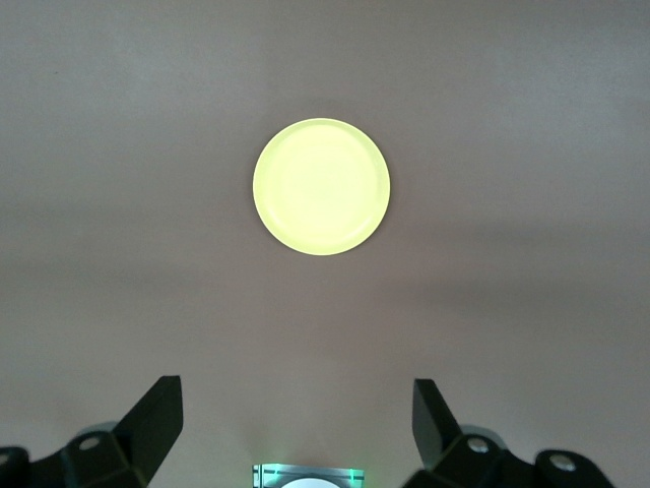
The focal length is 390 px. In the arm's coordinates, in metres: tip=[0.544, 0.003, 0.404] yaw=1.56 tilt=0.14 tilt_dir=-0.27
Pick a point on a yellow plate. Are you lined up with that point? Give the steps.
Yellow plate: pixel (321, 182)
Going straight down, the gripper lands at: (327, 216)
Offset right in the image ≈ -0.008 m
Offset up in the image ≈ 0.048 m
Image right, in the arm's axes = (cos(yaw), sin(yaw)) = (cos(1.56), sin(1.56)) = (0.011, 1.000)
Image up, in the arm's axes = (-sin(yaw), cos(yaw)) = (-1.000, 0.011)
Move = offset right × image right + offset up × image up = -0.008 × (0.011, 1.000) + 0.048 × (-1.000, 0.011) = (-0.048, -0.007) m
New position = tip + move = (0.544, 0.003) + (-0.048, -0.007) = (0.496, -0.004) m
Length of the move = √((-0.048)² + (-0.007)²) = 0.049 m
Lined up (within 0.02 m)? 0.049 ≥ 0.02, so no
